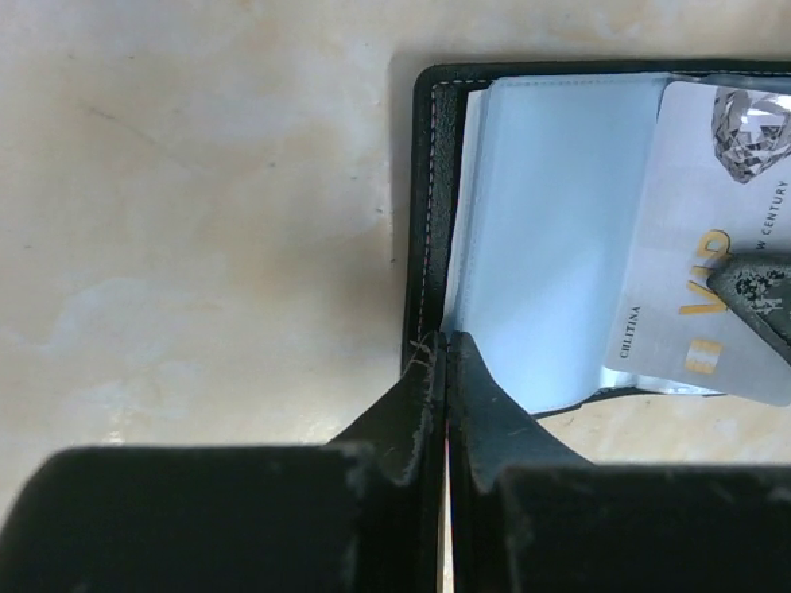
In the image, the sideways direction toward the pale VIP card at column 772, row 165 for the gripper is right.
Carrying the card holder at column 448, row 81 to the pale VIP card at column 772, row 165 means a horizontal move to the right in the frame.
